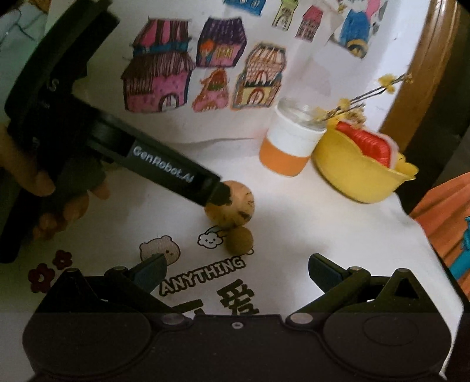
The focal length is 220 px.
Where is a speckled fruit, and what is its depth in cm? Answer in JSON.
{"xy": [232, 215], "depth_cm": 21.6}
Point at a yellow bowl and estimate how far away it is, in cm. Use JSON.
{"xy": [354, 174], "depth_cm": 30.4}
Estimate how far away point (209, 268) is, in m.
0.20
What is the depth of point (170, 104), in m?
0.23
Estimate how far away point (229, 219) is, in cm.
21.7
